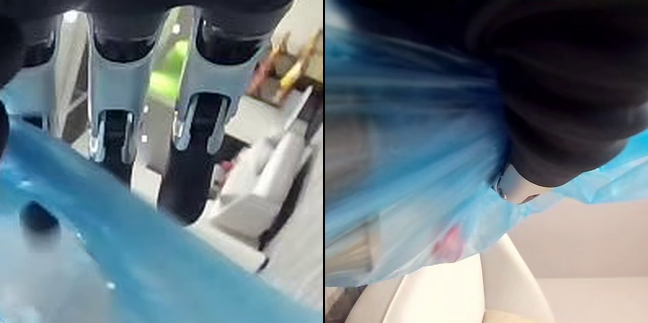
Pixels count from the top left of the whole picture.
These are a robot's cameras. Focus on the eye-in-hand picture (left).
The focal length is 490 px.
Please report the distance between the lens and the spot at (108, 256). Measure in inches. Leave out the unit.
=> 4.1
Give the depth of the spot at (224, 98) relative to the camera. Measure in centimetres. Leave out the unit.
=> 16.3
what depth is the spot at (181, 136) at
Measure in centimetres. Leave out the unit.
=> 17.8
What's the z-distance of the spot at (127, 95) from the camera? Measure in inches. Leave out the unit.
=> 6.2
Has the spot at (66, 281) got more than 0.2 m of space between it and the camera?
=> no
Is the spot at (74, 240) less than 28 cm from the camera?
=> yes
